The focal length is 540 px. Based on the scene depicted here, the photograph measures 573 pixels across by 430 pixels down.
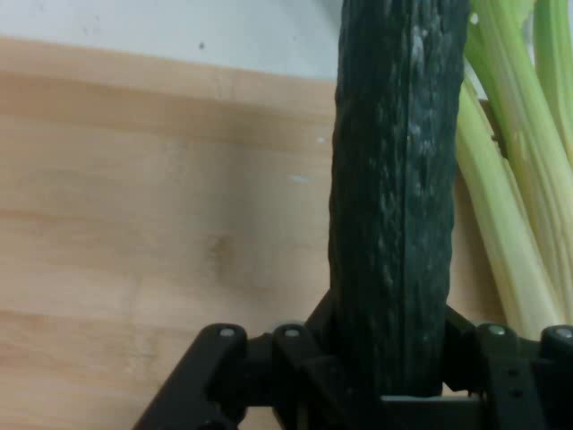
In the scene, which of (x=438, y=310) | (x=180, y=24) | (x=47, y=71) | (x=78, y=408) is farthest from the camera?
(x=180, y=24)

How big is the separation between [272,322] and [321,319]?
12.3 centimetres

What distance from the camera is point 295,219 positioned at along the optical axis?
27.8 cm

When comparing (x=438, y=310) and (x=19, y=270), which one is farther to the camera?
(x=19, y=270)

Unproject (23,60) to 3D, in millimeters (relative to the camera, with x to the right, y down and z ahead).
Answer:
(-136, -80, 282)

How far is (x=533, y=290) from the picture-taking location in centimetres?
23.6

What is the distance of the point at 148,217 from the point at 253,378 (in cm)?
15.5

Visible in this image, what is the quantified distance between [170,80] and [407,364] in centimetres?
21.0

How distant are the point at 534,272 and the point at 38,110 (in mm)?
250

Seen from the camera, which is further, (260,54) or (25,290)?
(260,54)

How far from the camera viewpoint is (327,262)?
0.27 metres

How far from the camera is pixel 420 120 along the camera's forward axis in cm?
12.8

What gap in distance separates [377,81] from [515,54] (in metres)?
0.17

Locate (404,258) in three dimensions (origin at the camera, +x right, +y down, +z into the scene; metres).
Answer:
(0.028, 0.011, 0.130)

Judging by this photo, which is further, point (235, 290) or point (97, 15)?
point (97, 15)

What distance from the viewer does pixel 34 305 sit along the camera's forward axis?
25.6cm

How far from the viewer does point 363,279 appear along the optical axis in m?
0.13

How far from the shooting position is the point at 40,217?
26.5 cm

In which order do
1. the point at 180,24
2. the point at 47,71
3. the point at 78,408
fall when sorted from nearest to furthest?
the point at 78,408 → the point at 47,71 → the point at 180,24

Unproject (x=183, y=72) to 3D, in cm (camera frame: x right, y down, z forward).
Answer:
(-5.5, -7.6, 29.0)

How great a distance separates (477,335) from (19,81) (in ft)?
0.84

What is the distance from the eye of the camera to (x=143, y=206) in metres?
0.27

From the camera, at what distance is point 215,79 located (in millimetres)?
292
